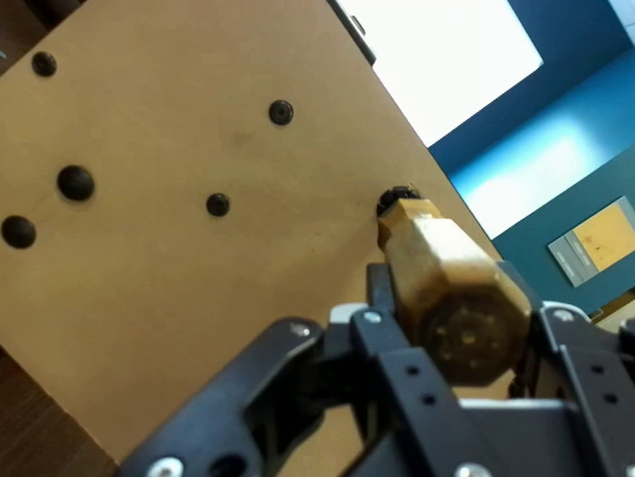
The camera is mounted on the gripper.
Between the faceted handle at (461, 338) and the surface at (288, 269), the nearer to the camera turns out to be the faceted handle at (461, 338).
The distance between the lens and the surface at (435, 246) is 5.6in.
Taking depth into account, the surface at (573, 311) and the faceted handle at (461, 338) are 1.3in apart.
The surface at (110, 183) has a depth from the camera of 12.0in.
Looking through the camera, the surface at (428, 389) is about 3.5in away.
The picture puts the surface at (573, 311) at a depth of 4.9in.
